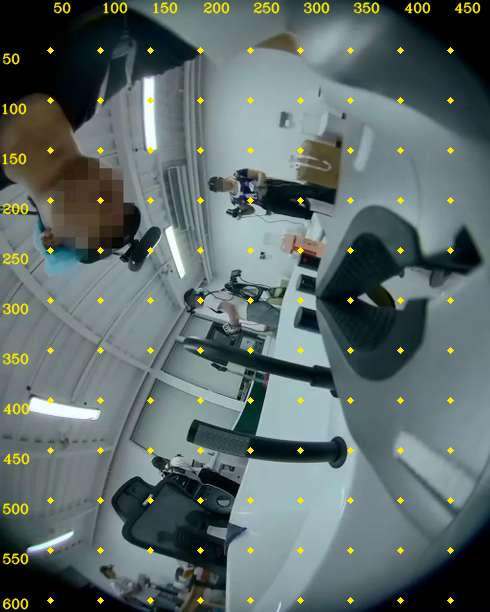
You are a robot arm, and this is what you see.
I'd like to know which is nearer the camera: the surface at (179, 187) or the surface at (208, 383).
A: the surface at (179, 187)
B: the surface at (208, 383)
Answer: A
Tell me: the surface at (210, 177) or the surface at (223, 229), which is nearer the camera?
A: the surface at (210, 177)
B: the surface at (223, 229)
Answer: A
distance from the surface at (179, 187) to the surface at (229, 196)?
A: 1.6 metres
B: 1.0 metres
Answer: B
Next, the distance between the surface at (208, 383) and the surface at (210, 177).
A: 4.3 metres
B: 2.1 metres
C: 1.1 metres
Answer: A
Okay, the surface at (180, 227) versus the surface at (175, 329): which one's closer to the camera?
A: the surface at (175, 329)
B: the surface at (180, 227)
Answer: B
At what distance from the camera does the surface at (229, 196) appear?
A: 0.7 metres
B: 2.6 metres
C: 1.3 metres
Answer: B
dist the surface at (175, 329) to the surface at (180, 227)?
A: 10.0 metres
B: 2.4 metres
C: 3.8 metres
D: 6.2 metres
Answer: B
